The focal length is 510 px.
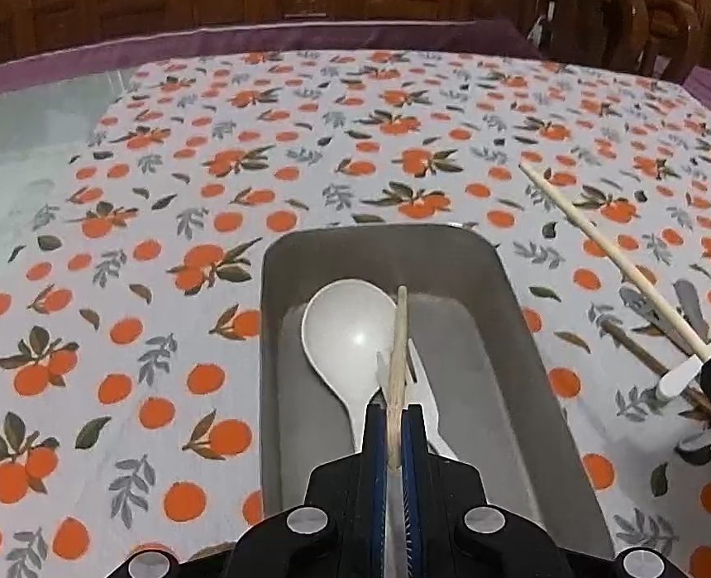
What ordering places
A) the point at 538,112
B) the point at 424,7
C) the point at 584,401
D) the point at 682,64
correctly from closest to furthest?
1. the point at 584,401
2. the point at 538,112
3. the point at 682,64
4. the point at 424,7

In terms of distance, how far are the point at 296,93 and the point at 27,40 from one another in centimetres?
115.3

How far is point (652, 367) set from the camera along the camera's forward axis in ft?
0.899

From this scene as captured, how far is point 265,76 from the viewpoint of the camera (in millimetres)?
576

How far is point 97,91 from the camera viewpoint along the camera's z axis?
571 mm

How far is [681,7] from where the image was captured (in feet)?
2.258

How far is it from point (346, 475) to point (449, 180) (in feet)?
1.152

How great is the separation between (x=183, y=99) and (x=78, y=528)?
474 mm

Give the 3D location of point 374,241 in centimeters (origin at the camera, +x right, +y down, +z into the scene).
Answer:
(1.0, -2.6, 27.9)

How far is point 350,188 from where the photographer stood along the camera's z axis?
39.9cm

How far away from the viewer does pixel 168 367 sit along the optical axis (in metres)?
0.272

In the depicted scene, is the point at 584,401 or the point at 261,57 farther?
the point at 261,57

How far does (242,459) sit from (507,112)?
0.458 metres

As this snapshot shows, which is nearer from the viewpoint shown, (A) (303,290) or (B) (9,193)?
(A) (303,290)

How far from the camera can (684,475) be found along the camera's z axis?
22.1 centimetres

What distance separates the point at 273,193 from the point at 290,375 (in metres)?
0.178

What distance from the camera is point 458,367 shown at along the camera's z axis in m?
0.273

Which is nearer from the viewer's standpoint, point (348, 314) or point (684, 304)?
point (348, 314)

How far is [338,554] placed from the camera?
0.075 m

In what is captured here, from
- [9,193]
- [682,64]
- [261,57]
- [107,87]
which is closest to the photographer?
[9,193]

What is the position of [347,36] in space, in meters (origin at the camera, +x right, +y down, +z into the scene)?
(-0.025, -0.564, 1.042)

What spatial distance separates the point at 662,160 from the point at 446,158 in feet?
0.846

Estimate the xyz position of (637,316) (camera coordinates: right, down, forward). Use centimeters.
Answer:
(18.8, 1.8, 30.4)
